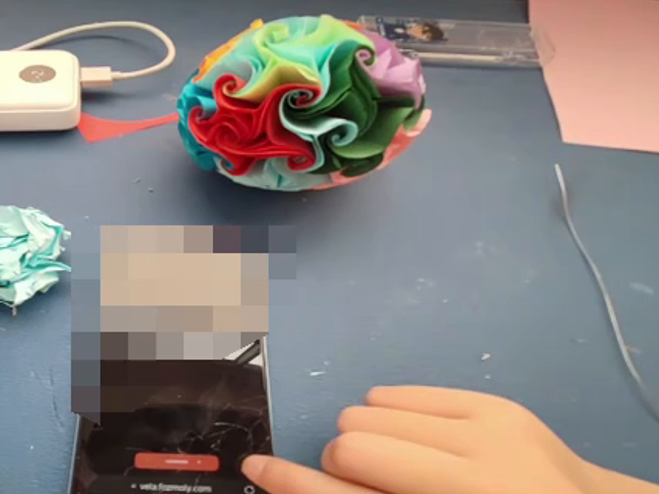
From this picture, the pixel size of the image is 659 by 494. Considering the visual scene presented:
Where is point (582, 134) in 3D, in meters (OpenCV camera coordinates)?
(0.142, -0.091, 0.377)

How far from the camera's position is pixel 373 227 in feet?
0.921

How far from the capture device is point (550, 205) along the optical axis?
0.330 m

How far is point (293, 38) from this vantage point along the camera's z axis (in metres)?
0.202

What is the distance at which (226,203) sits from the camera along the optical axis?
260mm

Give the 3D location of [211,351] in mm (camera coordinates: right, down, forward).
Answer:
(-48, 59, 202)

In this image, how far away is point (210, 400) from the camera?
0.189 meters

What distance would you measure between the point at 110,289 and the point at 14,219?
0.195 feet

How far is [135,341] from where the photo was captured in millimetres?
193

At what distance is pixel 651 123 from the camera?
40.1 centimetres

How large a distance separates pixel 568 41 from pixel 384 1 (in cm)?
13.5

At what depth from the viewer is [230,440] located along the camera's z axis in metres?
0.184

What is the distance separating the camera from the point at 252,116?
194 millimetres

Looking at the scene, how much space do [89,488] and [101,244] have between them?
0.450ft

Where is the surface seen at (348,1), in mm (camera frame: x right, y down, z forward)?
(10, -256, 420)
